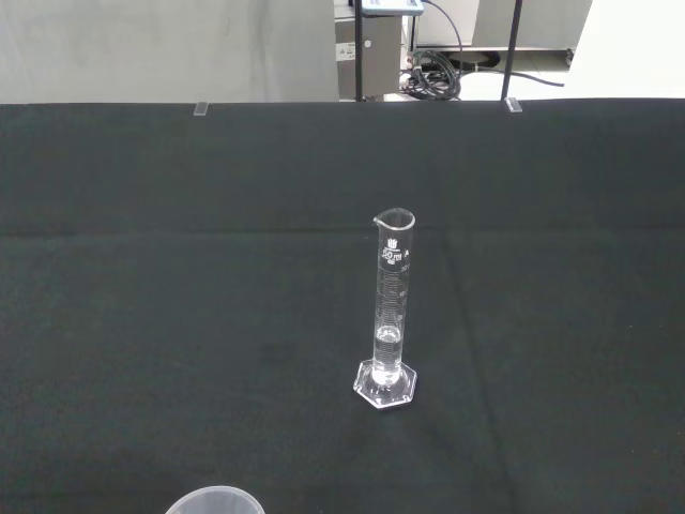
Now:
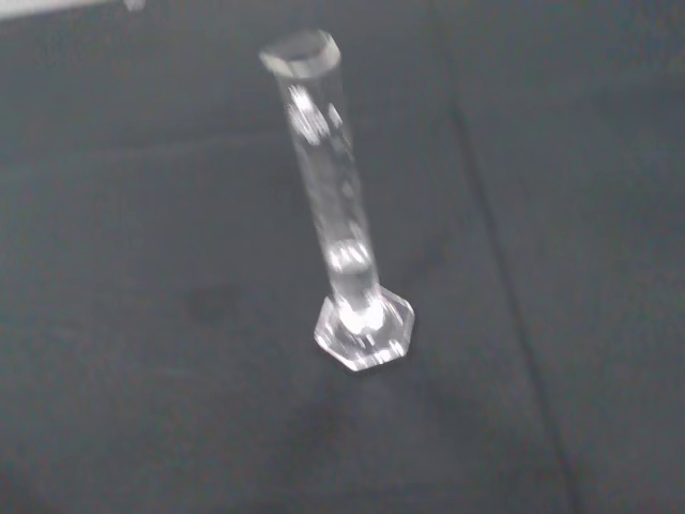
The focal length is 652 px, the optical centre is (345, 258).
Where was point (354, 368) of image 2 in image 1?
[377, 406]
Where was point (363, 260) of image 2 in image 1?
[396, 338]
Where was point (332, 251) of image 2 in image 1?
[380, 330]
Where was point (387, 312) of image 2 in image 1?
[401, 373]
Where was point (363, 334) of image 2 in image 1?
[385, 385]
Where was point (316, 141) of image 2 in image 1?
[392, 264]
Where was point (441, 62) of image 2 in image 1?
[437, 202]
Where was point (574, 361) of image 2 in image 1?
[517, 417]
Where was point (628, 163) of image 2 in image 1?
[560, 294]
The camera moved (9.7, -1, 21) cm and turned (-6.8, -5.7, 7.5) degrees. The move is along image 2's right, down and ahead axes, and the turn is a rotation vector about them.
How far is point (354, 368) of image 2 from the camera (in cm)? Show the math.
Same point in image 1: (377, 406)
Lens distortion: small
With the camera's turn undone = (377, 406) rotated by (6.8, 5.7, -7.5) degrees = (455, 318)
Shift in x = 455 − 354 = 101 px
Pixels from centre = 455 − 345 = 110 px
Depth = (focal length × move right − pixels from centre × move ahead) / shift = (652 × 9.7 − 110 × 21) / 101 = (6324.4 − 2310) / 101 = 4014.4 / 101 = 39.7 cm
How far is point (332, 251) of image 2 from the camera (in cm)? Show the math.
Same point in image 1: (380, 330)
Lens distortion: small
With the camera's turn undone = (380, 330) rotated by (6.8, 5.7, -7.5) degrees = (449, 243)
Shift in x = 449 − 332 = 117 px
Pixels from centre = 449 − 345 = 104 px
Depth = (focal length × move right − pixels from centre × move ahead) / shift = (652 × 9.7 − 104 × 21) / 117 = (6324.4 − 2184) / 117 = 4140.4 / 117 = 35.4 cm
